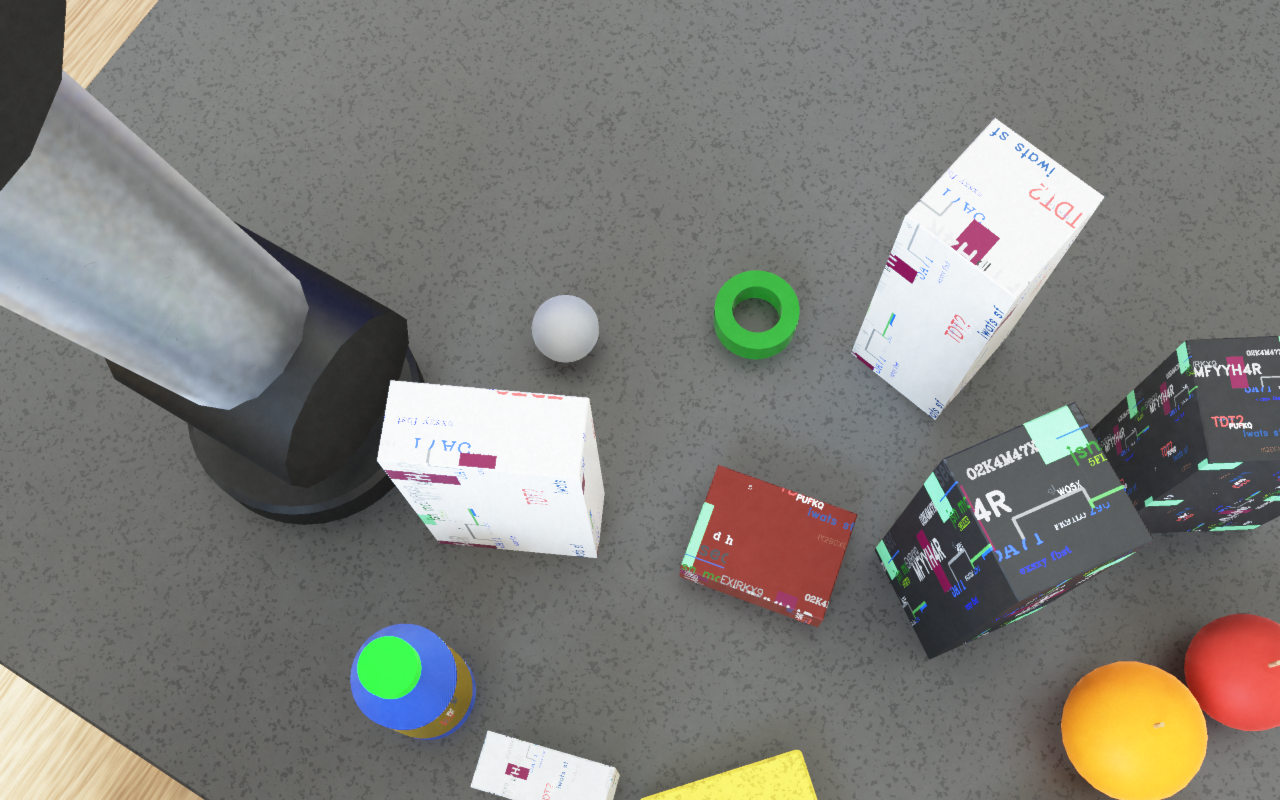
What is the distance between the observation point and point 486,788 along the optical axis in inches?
26.43

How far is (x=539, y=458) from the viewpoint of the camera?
0.623 m

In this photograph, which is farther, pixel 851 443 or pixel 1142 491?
pixel 851 443

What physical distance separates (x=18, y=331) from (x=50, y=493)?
0.116 meters

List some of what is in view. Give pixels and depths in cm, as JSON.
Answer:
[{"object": "box", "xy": [768, 546], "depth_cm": 77.0}]

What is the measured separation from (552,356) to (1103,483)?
0.352 m

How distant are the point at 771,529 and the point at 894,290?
6.31 inches

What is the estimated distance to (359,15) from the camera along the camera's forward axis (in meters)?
0.926

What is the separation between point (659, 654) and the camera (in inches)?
30.66

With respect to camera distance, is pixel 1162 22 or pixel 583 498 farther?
pixel 1162 22

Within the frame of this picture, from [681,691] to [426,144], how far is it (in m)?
0.407

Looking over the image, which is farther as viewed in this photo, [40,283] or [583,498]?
[583,498]

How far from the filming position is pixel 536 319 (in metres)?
0.813

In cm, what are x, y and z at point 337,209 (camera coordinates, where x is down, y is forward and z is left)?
(-12.9, 87.7, 20.5)

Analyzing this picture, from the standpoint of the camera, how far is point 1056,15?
91.7 cm

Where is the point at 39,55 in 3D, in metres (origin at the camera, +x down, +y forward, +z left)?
(-0.098, 0.369, 0.171)

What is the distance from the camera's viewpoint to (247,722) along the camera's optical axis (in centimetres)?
76.9

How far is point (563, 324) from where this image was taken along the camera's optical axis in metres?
0.802
